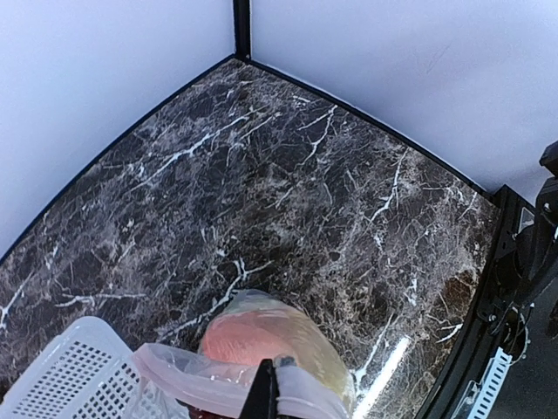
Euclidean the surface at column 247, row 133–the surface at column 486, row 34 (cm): 47.4
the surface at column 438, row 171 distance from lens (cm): 52.2
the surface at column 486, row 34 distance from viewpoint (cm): 34.7
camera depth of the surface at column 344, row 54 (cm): 56.8
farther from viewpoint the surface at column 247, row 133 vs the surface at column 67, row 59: surface at column 247, row 133
